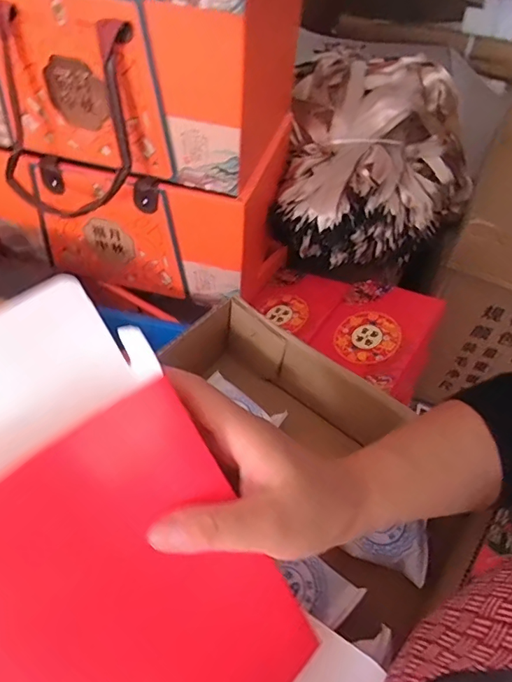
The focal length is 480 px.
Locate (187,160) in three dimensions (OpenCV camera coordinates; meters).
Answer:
(-0.075, -0.198, 0.528)

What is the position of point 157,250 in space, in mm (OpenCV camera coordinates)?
(-128, -118, 624)

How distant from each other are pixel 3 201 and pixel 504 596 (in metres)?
0.678

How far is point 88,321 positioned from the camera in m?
0.236

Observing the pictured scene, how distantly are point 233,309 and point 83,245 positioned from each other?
0.917 feet

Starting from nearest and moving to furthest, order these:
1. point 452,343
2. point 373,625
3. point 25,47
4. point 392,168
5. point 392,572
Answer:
point 373,625 < point 392,572 < point 25,47 < point 392,168 < point 452,343

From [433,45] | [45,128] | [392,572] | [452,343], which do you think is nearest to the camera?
[392,572]

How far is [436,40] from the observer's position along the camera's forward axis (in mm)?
1052

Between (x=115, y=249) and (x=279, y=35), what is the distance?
0.344 m

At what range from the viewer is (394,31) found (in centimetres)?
111.0

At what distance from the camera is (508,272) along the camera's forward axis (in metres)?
0.696

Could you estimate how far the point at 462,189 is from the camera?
82.7 centimetres

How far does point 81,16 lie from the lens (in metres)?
0.445

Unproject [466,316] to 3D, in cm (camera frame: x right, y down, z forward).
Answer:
(36.4, -4.2, 83.1)

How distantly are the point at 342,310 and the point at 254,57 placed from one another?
35.9cm

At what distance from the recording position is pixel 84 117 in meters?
0.527

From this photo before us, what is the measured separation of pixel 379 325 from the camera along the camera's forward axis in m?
0.648

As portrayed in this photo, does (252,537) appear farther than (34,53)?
No

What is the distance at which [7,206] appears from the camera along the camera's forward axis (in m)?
0.638

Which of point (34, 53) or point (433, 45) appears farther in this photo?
point (433, 45)

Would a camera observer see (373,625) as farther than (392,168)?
No

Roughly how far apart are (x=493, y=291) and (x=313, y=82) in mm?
429

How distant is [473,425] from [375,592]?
0.589 ft
